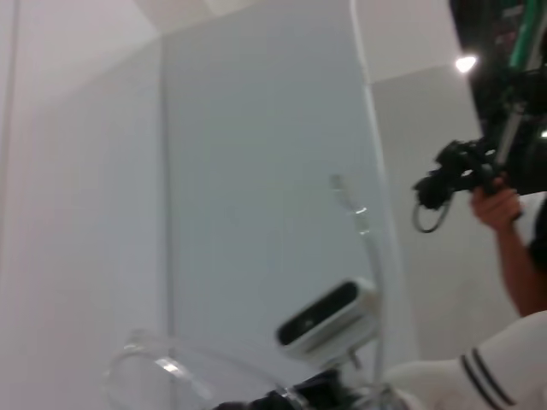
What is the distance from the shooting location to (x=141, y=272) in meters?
0.813

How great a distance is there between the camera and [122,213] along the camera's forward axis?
2.605ft

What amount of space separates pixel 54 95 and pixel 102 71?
0.152 meters

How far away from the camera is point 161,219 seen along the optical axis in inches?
36.01

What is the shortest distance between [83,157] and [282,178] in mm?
320

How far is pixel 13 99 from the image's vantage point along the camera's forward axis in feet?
1.986

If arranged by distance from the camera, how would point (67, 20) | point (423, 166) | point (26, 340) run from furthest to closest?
point (423, 166) > point (67, 20) > point (26, 340)

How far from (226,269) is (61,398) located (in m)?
0.343

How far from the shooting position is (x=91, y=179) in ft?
2.387

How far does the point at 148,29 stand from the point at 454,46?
1335 millimetres

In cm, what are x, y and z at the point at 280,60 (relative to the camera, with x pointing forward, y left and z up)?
(94.5, -2.3, 26.7)

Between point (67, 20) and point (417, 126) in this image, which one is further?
point (417, 126)

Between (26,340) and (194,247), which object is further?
(194,247)

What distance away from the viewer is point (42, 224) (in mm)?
609

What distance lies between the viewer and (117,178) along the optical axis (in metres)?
0.797

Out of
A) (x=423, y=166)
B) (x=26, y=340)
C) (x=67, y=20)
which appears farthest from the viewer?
(x=423, y=166)

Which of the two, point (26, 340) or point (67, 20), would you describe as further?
point (67, 20)

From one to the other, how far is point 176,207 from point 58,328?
376 mm

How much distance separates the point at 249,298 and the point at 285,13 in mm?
529

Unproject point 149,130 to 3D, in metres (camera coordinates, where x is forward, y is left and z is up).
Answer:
(0.942, 0.213, 0.139)

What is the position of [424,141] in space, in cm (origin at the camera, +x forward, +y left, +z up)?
(187.5, -56.0, 23.7)

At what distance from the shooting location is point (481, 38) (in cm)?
372.4

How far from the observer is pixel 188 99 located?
1002mm
